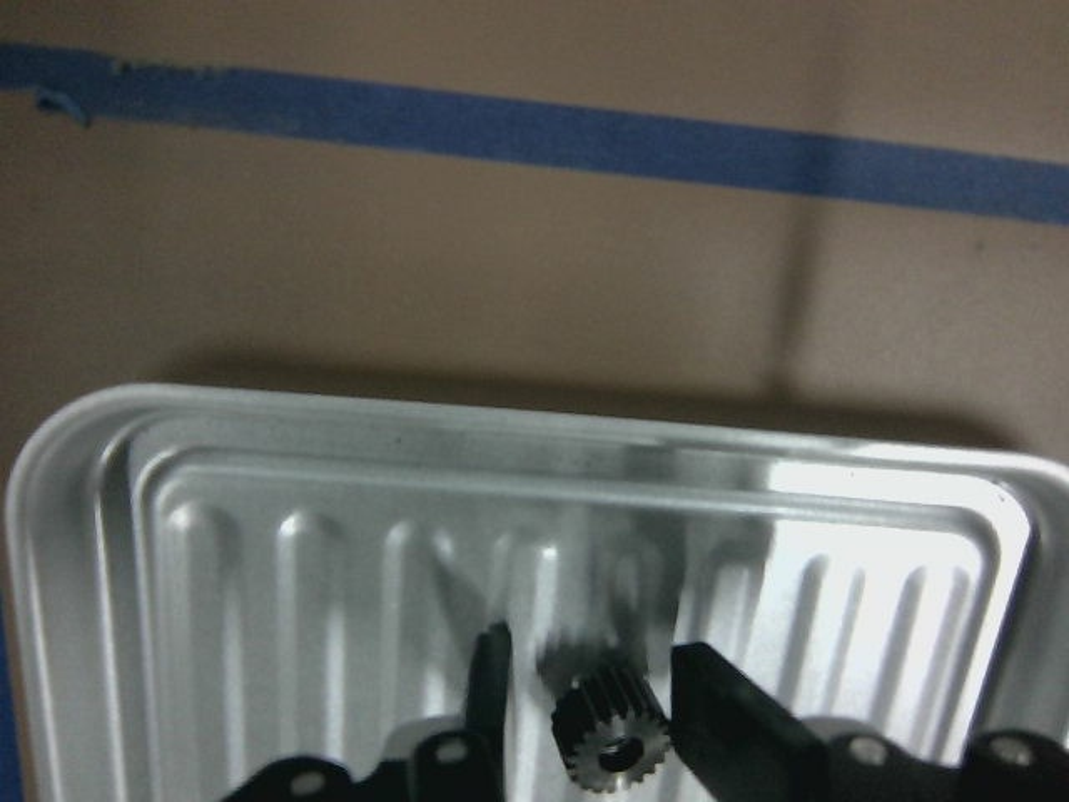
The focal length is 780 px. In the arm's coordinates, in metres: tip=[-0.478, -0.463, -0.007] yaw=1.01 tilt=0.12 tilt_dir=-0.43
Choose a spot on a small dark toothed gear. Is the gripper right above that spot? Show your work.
Small dark toothed gear: at (610, 725)
Spot straight below the gripper: (595, 680)
Error right in the image ≈ -0.001 m
Error up in the image ≈ 0.015 m (measured parallel to the ground, though from here the point appears below the landing spot)
Image right, in the arm's axes = (cos(yaw), sin(yaw)) = (cos(1.01), sin(1.01)) = (0.532, 0.847)
Image up, in the arm's axes = (-sin(yaw), cos(yaw)) = (-0.847, 0.532)
Move = error right · image right + error up · image up = -0.001 · (0.532, 0.847) + 0.015 · (-0.847, 0.532) = (-0.013, 0.007) m
New position = tip + move = (-0.478, -0.463) + (-0.013, 0.007) = (-0.491, -0.456) m
Distance to move = √((-0.013)² + 0.007²) = 0.015 m
Lined up (within 0.02 m)? 0.015 < 0.02, so yes
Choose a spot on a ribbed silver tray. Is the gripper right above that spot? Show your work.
Ribbed silver tray: at (254, 577)
Spot straight below the gripper: (595, 680)
Error right in the image ≈ -0.064 m
Error up in the image ≈ 0.031 m
Image right, in the arm's axes = (cos(yaw), sin(yaw)) = (cos(1.01), sin(1.01)) = (0.532, 0.847)
Image up, in the arm's axes = (-sin(yaw), cos(yaw)) = (-0.847, 0.532)
Move = error right · image right + error up · image up = -0.064 · (0.532, 0.847) + 0.031 · (-0.847, 0.532) = (-0.060, -0.038) m
New position = tip + move = (-0.478, -0.463) + (-0.060, -0.038) = (-0.538, -0.501) m
Distance to move = √((-0.060)² + (-0.038)²) = 0.071 m
Lined up (within 0.02 m)? 0.071 ≥ 0.02, so no
